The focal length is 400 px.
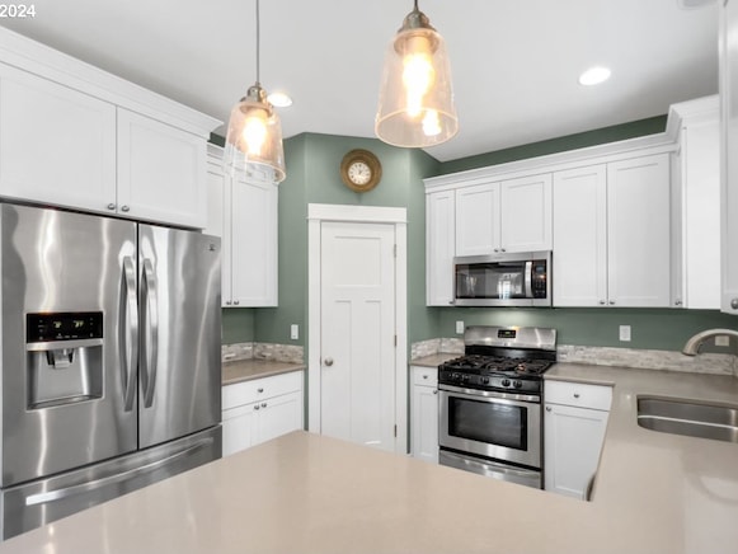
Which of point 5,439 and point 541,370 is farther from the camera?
point 541,370

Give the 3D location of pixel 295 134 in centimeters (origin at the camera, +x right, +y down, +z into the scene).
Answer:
(-59, -114, 324)

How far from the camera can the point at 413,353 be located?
3.40 m

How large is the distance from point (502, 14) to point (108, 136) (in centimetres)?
202

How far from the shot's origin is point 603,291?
2.83m

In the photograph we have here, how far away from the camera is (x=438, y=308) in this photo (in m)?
3.78

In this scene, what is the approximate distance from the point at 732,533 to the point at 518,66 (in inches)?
88.0

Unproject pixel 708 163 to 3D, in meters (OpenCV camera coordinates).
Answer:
(1.91, -0.64, 2.19)

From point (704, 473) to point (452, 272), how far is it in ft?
7.98

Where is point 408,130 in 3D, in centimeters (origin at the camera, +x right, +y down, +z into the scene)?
(12, -43, 117)

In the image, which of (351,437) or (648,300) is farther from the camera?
(351,437)

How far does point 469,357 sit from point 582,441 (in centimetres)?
105

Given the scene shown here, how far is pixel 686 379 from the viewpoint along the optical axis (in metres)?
2.48

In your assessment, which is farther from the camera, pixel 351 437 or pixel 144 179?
pixel 351 437

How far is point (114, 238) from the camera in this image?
2006 mm

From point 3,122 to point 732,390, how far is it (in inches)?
149

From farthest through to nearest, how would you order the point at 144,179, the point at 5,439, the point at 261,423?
the point at 261,423 > the point at 144,179 > the point at 5,439

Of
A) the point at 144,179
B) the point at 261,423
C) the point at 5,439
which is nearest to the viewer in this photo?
the point at 5,439

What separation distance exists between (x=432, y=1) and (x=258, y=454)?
1.93m

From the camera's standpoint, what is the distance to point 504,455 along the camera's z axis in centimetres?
281

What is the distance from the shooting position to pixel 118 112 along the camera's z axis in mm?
2144

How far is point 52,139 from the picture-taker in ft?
6.25

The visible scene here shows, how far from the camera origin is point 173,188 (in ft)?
7.89
